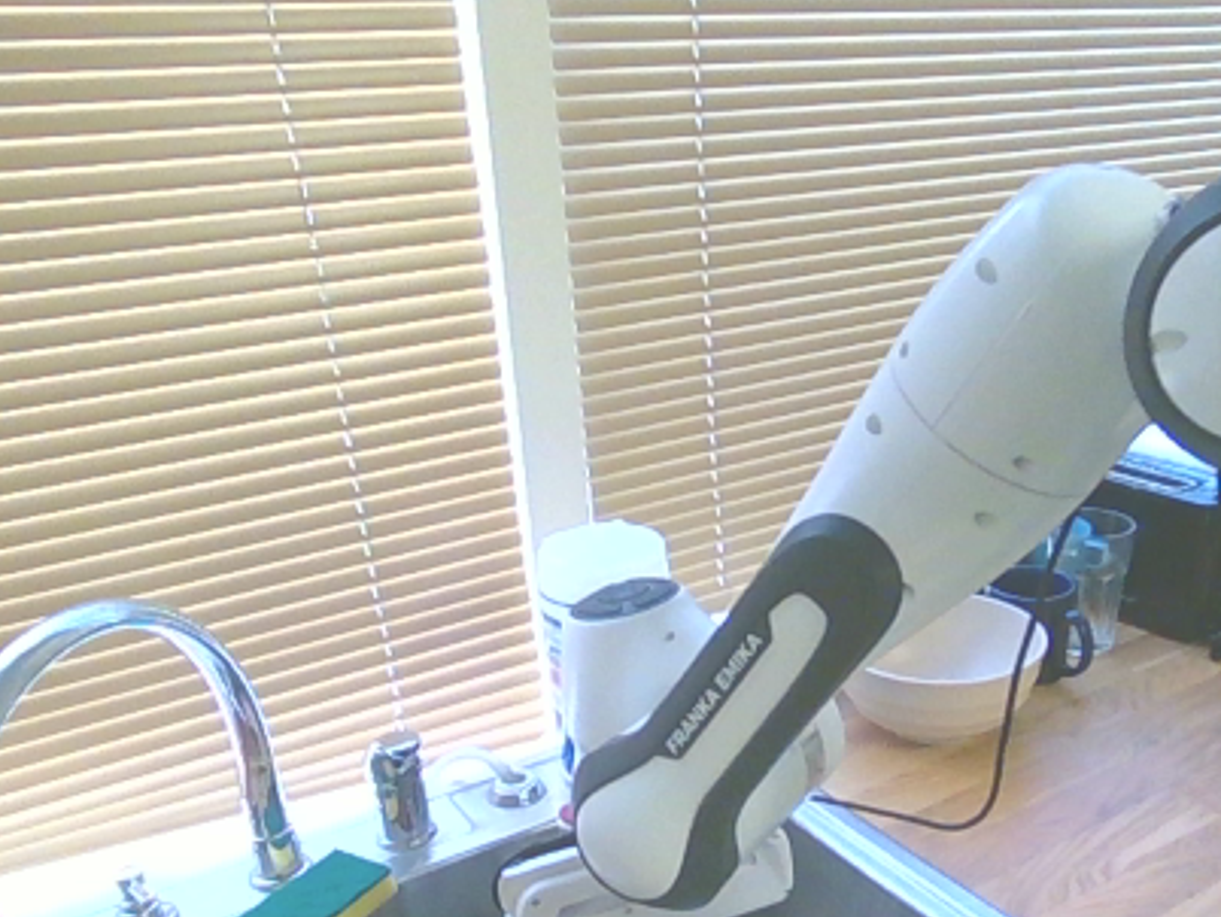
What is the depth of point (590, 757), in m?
0.623
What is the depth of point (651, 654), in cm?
69.4
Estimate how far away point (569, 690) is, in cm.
72.1
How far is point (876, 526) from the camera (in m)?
0.515
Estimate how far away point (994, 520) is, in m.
0.508
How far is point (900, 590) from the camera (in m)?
0.516
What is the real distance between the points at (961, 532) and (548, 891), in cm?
38.4
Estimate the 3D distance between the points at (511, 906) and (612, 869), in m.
0.174
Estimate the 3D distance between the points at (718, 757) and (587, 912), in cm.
25.6
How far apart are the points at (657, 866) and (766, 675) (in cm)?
12.6
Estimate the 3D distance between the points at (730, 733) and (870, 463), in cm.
14.2
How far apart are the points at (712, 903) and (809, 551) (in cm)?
37.3
